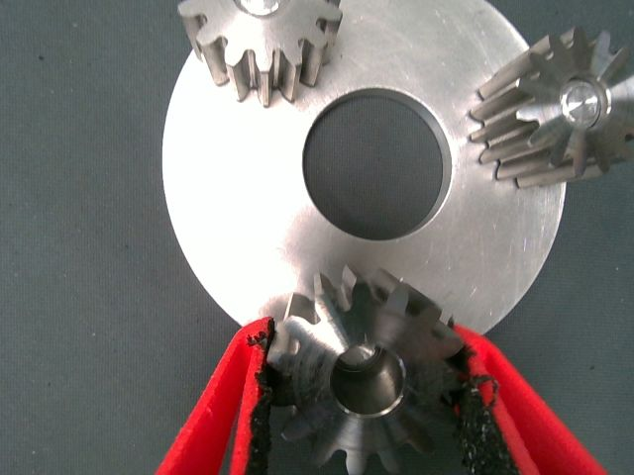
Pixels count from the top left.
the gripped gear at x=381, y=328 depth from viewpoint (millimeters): 78
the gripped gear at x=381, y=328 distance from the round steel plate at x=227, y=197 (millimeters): 70
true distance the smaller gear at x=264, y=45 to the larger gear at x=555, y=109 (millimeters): 83
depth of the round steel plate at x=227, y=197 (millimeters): 124
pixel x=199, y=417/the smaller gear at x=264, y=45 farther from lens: smaller gear at x=264, y=45
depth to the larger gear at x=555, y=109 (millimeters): 108
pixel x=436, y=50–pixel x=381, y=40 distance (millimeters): 19
